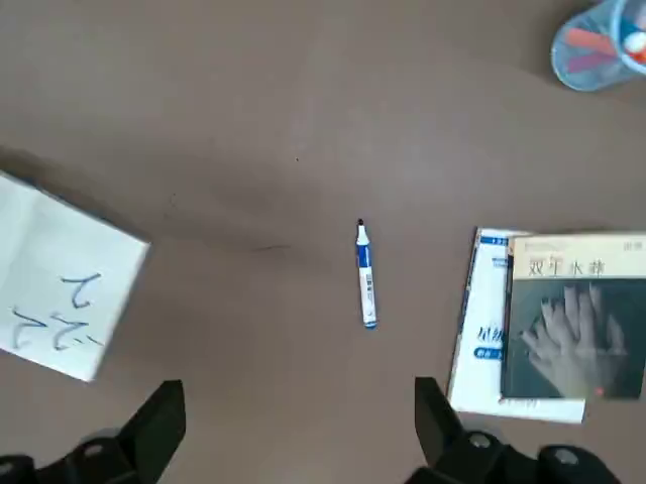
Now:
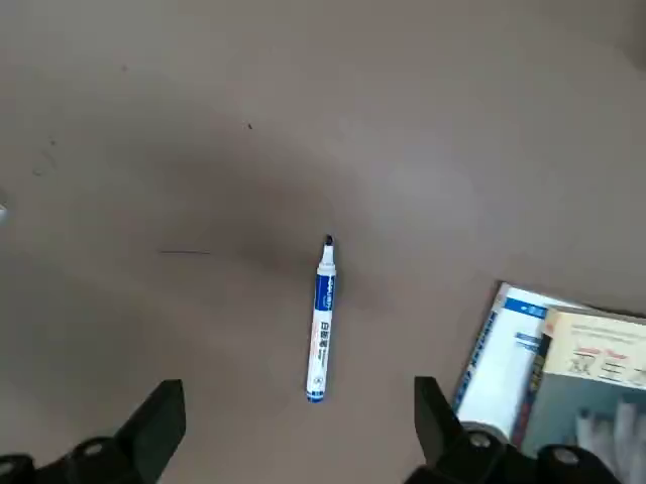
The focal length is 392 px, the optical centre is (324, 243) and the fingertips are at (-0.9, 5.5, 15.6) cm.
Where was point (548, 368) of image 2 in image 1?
[515, 276]
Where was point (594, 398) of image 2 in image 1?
[548, 289]
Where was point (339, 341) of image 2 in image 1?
[379, 284]
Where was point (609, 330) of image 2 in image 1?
[548, 244]
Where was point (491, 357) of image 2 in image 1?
[479, 277]
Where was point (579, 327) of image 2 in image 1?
[530, 245]
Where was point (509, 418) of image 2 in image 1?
[499, 315]
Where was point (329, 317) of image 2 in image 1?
[370, 270]
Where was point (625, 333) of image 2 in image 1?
[559, 244]
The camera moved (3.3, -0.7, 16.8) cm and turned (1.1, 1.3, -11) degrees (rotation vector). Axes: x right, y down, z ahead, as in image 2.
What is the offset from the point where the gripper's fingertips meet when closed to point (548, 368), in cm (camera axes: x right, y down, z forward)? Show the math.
Same point in image 1: (515, 276)
Lens distortion: small
Corrected for the turn = (515, 276) rotated by (-1.1, -1.3, 11) degrees = (494, 318)
Parallax in x = 494 - 548 = -54 px
Pixels from centre = 494 - 324 = 170 px
Depth = (focal length * move right - pixels from centre * move ahead) / parallax = (392 * 3.3 - 170 * 16.8) / (-54) = (1293.6 - 2856) / (-54) = -1562.4 / (-54) = 28.9 cm
Right of the camera: about 16.7 cm
Down from the camera: about 9.3 cm
Offset = (right, down, depth) - fingertips = (16.7, 9.3, 28.9) - (-0.9, 5.5, 15.6) = (17.6, 3.8, 13.3) cm
Between the fingers? no
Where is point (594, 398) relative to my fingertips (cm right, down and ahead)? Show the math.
Same point in image 1: (548, 289)
Lens distortion: small
Corrected for the turn = (548, 289) rotated by (-1.1, -1.3, 11) degrees = (524, 337)
Parallax in x = 524 - 594 = -70 px
Pixels from centre = 524 - 324 = 200 px
Depth = (focal length * move right - pixels from centre * move ahead) / parallax = (392 * 3.3 - 200 * 16.8) / (-70) = (1293.6 - 3360) / (-70) = -2066.4 / (-70) = 29.5 cm
Right of the camera: about 20.5 cm
Down from the camera: about 11.9 cm
Offset = (right, down, depth) - fingertips = (20.5, 11.9, 29.5) - (-0.9, 5.5, 15.6) = (21.4, 6.4, 13.9) cm
Between the fingers? no
